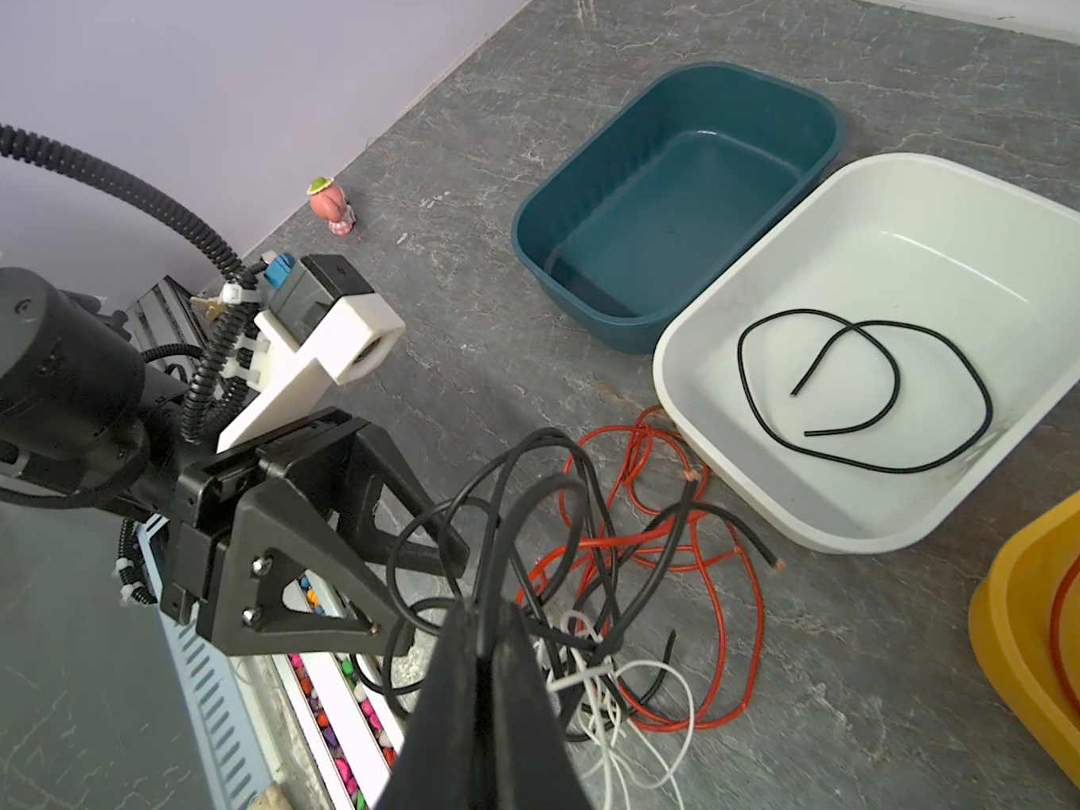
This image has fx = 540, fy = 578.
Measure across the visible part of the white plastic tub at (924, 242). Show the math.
Actual size: about 25.0 cm
Edge pixels: (738, 492), (1031, 192)
Size in pixels = sqrt((1031 - 738)^2 + (492 - 192)^2) = 419 px
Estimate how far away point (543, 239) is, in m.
0.480
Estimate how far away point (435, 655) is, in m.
0.081
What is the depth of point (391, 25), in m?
0.687
